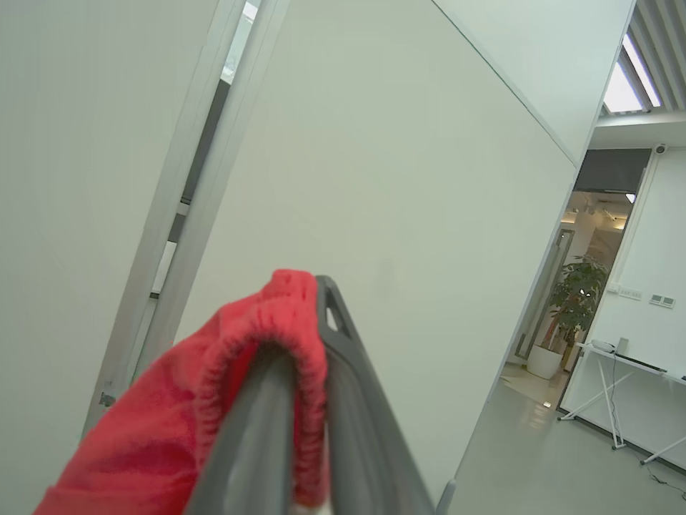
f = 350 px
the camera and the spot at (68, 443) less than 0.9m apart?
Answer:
Yep
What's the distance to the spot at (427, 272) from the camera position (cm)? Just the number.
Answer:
81.3
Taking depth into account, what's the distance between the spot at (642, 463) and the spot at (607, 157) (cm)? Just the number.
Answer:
271.3
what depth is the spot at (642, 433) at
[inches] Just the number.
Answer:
118.2
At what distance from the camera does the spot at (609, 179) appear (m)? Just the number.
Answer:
3.682
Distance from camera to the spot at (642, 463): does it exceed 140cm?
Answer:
Yep
